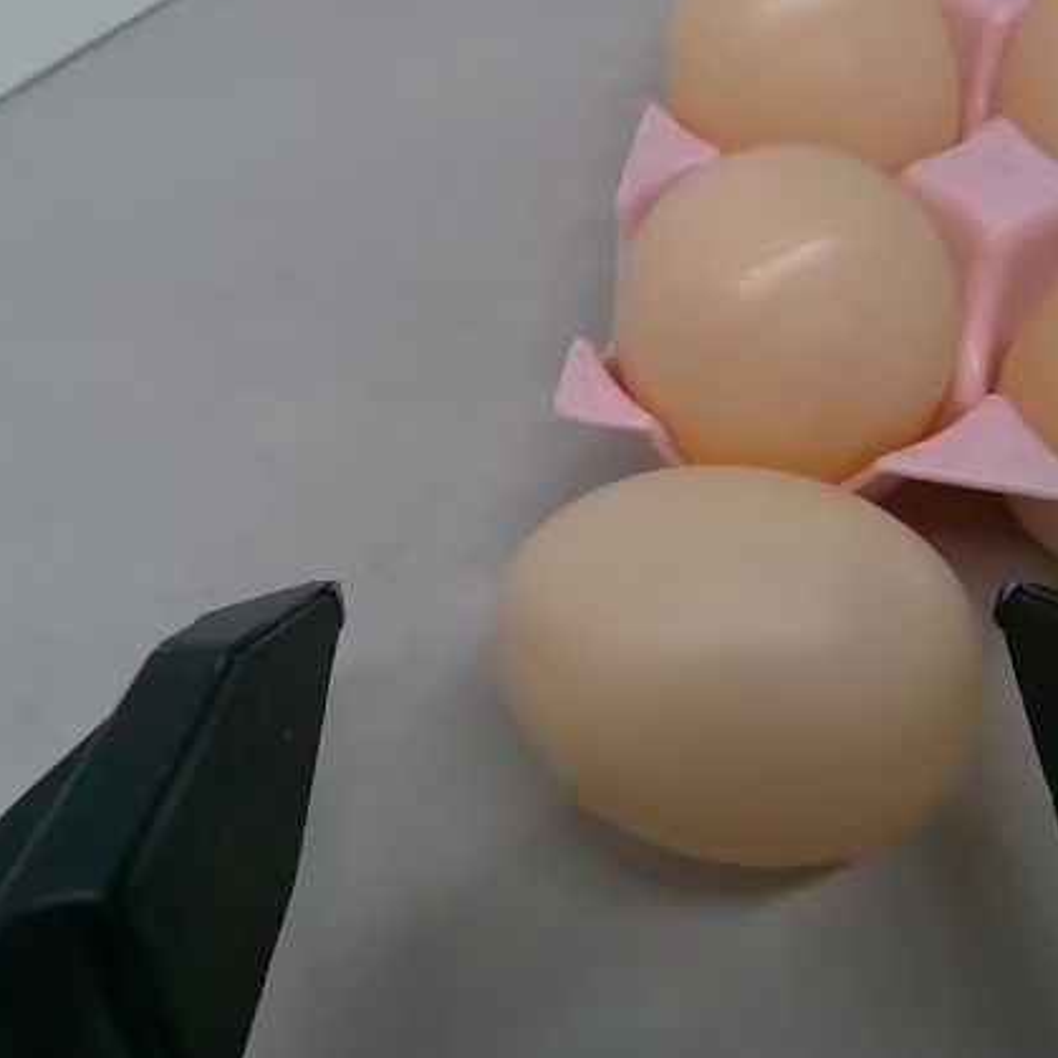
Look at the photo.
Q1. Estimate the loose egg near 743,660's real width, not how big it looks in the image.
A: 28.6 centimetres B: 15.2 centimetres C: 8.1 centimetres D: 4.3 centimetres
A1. D: 4.3 centimetres

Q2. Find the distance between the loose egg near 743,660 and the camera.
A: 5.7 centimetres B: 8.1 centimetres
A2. B: 8.1 centimetres

